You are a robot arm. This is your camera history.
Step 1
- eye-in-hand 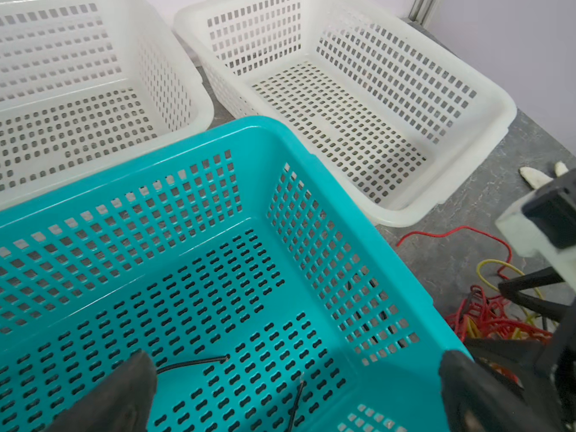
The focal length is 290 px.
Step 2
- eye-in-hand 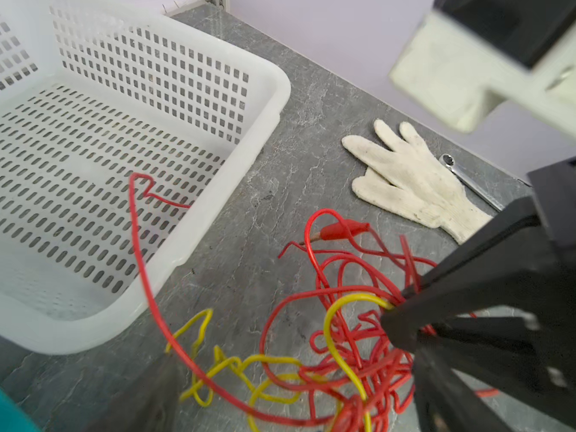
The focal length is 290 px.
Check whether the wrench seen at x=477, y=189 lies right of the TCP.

yes

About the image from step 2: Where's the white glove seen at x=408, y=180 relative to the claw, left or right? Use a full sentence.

With the gripper as reference, the white glove seen at x=408, y=180 sits to the right.

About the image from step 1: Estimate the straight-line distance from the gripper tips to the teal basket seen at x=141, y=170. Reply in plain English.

Distance from the fingertips to the teal basket seen at x=141, y=170: 7.3 inches.

